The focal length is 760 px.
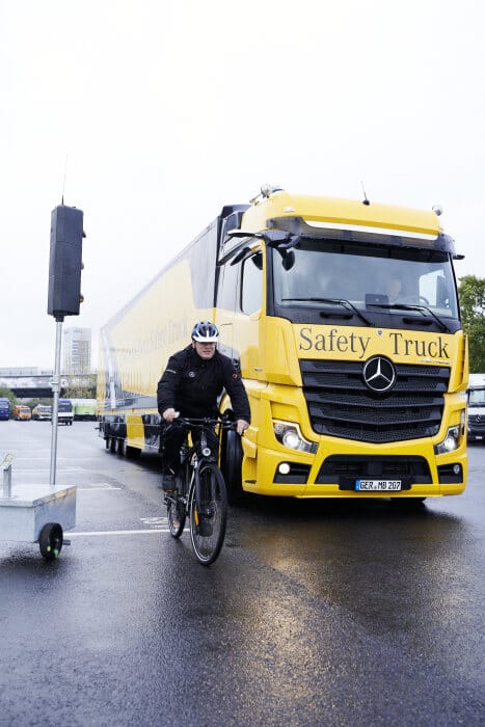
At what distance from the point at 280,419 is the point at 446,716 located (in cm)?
492

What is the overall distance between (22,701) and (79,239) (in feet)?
16.2

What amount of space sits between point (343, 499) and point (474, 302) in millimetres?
41567

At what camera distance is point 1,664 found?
11.8ft

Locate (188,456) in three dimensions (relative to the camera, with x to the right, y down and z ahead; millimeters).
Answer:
(-469, 808, 6590)

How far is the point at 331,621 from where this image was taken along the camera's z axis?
4.37 m

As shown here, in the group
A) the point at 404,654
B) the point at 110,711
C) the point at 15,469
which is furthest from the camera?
the point at 15,469

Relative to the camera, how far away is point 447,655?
3.79 m

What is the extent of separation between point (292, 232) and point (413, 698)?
5943 mm

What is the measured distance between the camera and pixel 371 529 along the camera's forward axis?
302 inches

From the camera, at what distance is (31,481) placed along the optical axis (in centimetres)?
1296

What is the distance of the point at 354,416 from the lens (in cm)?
797

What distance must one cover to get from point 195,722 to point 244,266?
6.61m

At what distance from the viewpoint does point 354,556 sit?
247 inches

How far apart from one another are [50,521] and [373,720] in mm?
3627

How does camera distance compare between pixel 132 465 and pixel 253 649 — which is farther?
pixel 132 465

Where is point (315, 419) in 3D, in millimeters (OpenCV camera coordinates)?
(754, 576, 7863)

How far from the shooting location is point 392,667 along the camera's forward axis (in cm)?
360

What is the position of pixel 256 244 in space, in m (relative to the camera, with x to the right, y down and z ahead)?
(0.16, -1.37, 8.70)

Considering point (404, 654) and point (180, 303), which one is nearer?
point (404, 654)

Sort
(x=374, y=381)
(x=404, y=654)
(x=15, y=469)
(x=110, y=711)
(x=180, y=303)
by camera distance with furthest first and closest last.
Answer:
(x=15, y=469)
(x=180, y=303)
(x=374, y=381)
(x=404, y=654)
(x=110, y=711)

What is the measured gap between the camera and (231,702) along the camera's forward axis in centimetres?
317

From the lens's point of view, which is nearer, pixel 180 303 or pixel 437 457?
pixel 437 457
